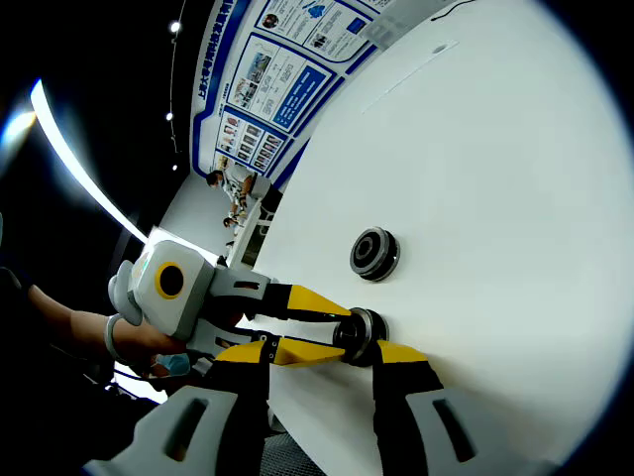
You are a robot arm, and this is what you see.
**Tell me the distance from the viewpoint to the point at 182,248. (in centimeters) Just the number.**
13.0

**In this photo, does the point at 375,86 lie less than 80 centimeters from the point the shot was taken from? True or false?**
true

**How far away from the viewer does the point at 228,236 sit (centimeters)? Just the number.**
425.2

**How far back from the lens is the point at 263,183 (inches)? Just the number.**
95.0

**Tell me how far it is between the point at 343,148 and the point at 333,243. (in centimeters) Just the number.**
24.5

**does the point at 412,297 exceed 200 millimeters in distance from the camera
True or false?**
false

